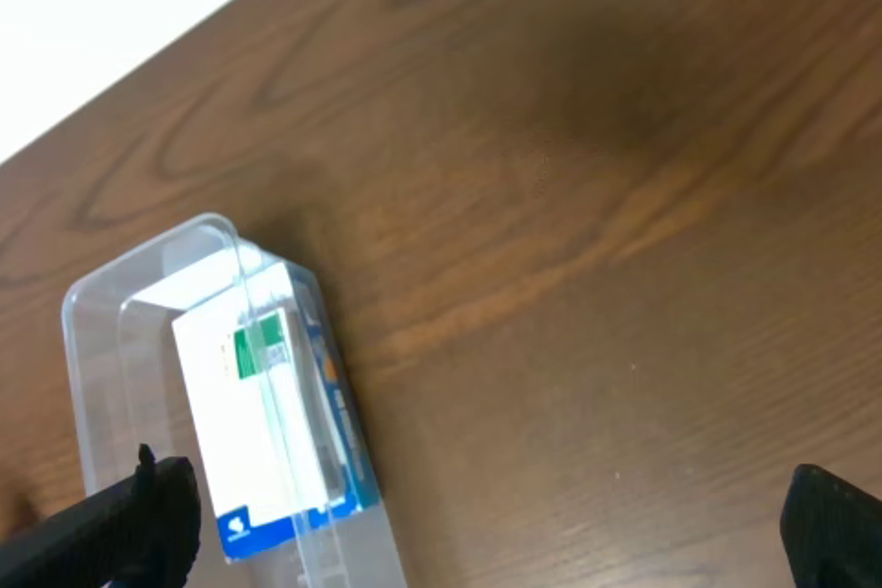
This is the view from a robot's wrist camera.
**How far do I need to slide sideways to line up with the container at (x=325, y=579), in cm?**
left: 9

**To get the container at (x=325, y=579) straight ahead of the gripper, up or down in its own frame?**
down

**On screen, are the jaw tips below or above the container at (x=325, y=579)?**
above

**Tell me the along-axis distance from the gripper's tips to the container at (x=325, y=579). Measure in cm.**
15

